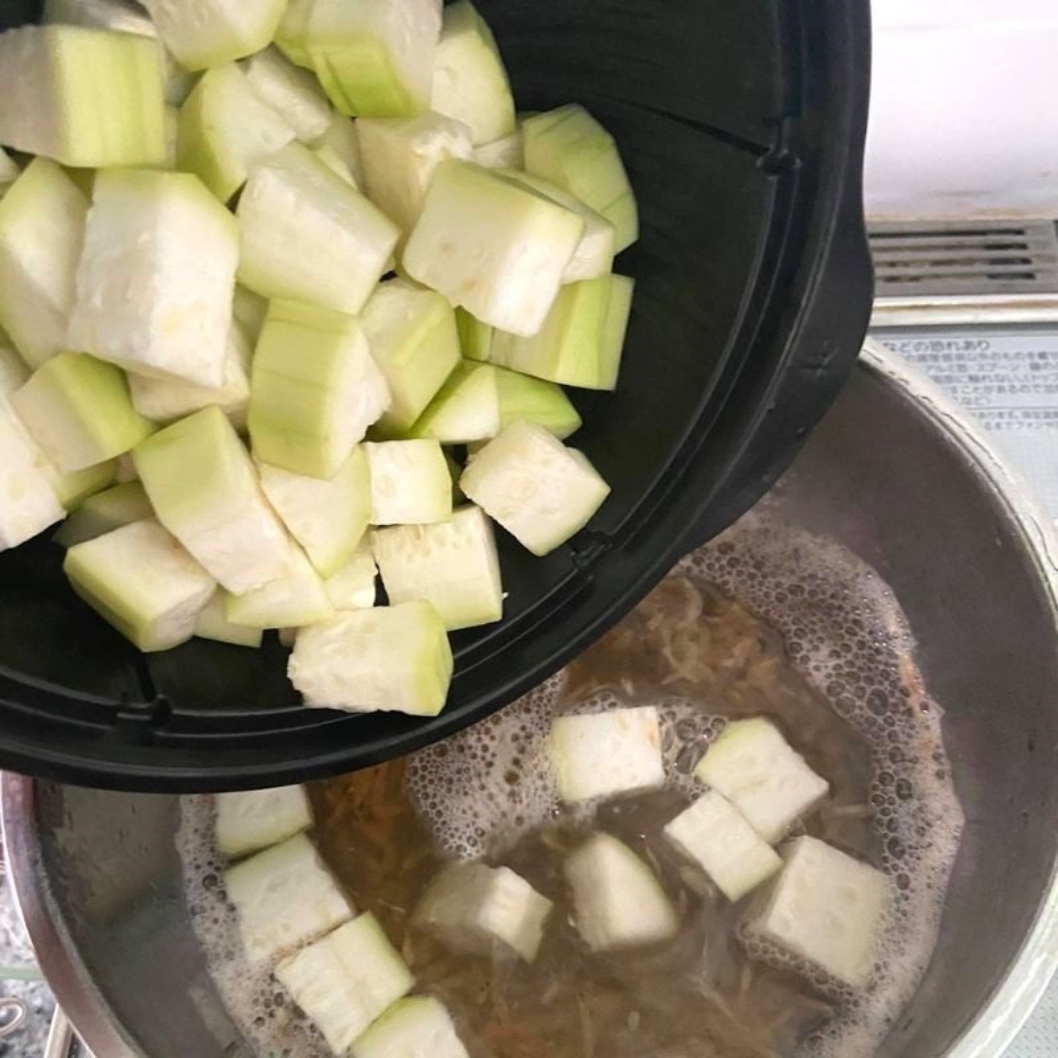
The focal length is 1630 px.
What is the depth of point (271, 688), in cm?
34.1
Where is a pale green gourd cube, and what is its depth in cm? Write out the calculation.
Pixel: (156, 275)
Opposite edges: (143, 169), (167, 376)
Span in pixels = √((167 − 143)² + (376 − 169)²) = 208 px
True span ≈ 3.8 cm
Distance from the camera = focal length × true span ÷ span in pixels = 1630 × 3.8 ÷ 208 = 29.8 cm
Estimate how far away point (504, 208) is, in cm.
31.5
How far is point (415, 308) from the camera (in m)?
0.328
